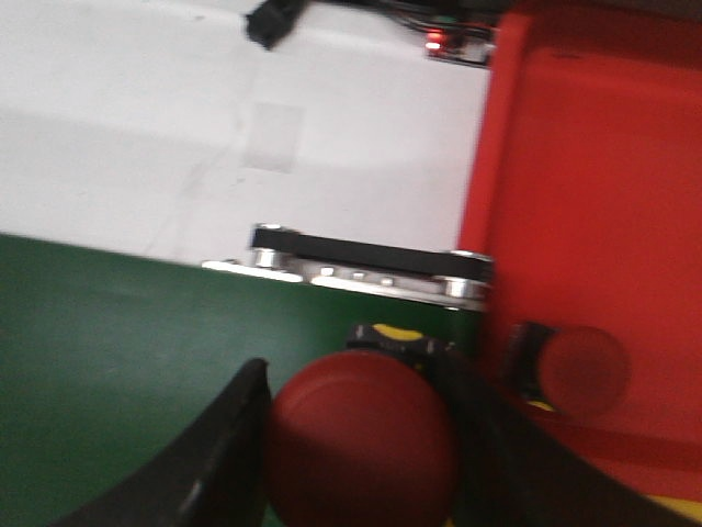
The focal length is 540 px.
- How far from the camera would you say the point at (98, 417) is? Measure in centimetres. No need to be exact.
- 24 centimetres
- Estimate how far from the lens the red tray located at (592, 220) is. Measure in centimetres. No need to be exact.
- 31 centimetres
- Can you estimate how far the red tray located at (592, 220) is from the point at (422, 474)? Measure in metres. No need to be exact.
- 0.27 metres
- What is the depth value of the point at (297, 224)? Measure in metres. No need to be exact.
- 0.32 metres
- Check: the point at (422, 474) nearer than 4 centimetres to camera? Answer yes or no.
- no
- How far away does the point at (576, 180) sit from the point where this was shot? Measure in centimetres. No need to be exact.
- 32 centimetres
